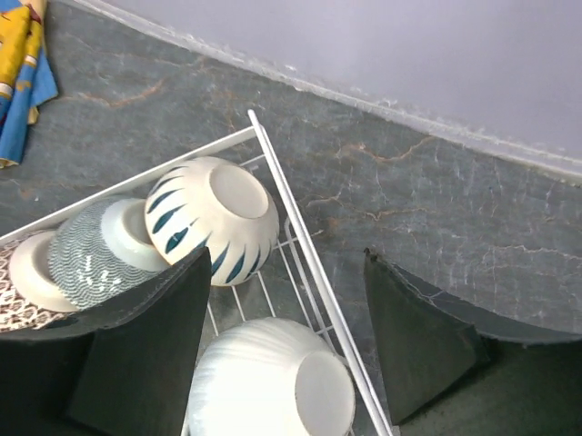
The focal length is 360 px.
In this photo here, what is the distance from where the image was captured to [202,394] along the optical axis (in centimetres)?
21.4

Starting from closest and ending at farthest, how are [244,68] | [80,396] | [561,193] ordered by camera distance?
[80,396]
[561,193]
[244,68]

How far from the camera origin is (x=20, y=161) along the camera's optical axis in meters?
0.460

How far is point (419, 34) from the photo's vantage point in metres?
0.284

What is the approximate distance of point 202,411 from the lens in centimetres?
21.0

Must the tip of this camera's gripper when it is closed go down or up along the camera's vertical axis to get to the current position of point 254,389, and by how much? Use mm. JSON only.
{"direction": "down", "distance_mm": 82}

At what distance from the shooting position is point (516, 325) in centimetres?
7.3

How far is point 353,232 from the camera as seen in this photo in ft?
1.203

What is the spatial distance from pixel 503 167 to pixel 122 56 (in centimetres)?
49.7

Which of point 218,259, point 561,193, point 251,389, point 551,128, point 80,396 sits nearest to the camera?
point 80,396

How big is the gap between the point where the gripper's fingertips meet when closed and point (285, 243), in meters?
0.225

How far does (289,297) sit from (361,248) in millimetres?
88

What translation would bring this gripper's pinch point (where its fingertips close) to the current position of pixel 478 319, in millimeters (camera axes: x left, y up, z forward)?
(-43, -5, -73)

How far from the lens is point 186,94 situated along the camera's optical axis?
449mm

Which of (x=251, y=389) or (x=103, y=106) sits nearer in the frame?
(x=251, y=389)

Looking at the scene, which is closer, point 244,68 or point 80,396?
point 80,396

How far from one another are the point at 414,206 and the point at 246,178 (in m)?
0.181

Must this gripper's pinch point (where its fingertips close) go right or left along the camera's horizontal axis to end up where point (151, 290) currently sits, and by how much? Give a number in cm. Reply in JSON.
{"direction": "left", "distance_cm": 3.7}

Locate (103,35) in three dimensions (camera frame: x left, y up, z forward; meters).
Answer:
(0.268, 0.262, 0.501)

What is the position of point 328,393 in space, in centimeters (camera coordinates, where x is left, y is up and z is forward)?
(-2.4, -10.9, 22.0)

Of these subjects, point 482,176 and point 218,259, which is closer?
point 218,259

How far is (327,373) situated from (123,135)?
38.2cm

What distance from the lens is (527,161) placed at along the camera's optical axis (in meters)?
0.357

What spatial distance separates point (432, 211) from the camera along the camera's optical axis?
36.1 centimetres

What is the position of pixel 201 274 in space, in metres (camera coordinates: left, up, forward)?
(0.034, -0.021, 0.133)

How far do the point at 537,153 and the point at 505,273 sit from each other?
0.126 metres

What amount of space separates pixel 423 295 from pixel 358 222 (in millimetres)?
278
